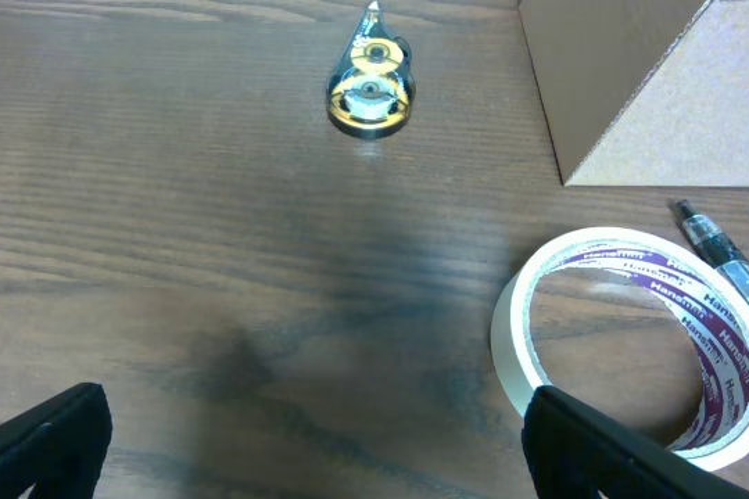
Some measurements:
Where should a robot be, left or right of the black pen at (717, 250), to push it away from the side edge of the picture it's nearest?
right
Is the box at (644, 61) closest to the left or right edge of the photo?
right
